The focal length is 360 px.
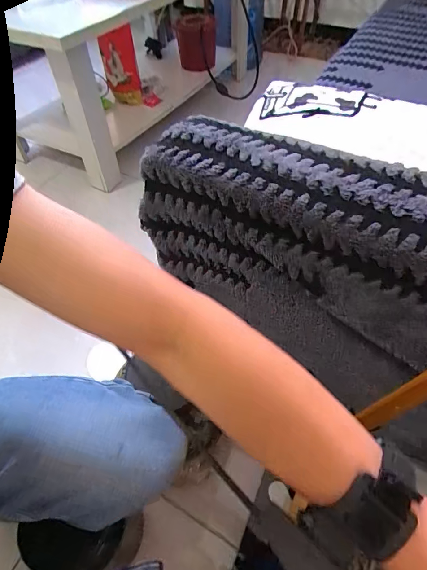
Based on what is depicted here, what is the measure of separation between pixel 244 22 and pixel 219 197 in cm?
157.5

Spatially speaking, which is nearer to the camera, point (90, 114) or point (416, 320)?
point (416, 320)

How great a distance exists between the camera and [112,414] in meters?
0.390

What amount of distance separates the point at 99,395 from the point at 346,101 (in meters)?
0.613

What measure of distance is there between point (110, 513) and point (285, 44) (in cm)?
270.5

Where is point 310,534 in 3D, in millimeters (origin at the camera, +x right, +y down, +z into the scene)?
(58, 149, 215)

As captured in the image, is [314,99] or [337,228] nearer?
[337,228]

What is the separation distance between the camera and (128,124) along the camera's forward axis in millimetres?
1565

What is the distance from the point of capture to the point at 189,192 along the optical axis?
0.450 metres

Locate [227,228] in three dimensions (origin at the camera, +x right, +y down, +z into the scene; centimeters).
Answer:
(1.8, -7.2, 45.9)

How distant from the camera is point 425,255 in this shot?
34.5 cm

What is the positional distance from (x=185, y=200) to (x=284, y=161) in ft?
0.427

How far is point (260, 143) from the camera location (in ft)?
1.460

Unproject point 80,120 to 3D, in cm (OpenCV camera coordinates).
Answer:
(-42.1, -52.0, 113.1)

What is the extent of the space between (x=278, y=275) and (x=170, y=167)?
0.636 ft

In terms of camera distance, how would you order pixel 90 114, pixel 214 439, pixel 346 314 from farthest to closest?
1. pixel 90 114
2. pixel 214 439
3. pixel 346 314

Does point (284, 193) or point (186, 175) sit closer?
point (284, 193)

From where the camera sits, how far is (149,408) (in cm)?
40.8

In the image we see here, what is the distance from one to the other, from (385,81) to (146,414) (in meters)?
0.987

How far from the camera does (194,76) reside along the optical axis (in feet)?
5.772

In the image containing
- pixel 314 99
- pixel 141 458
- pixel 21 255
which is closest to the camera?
pixel 21 255

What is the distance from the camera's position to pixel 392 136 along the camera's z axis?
0.647 metres

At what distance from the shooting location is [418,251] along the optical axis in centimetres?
34.7
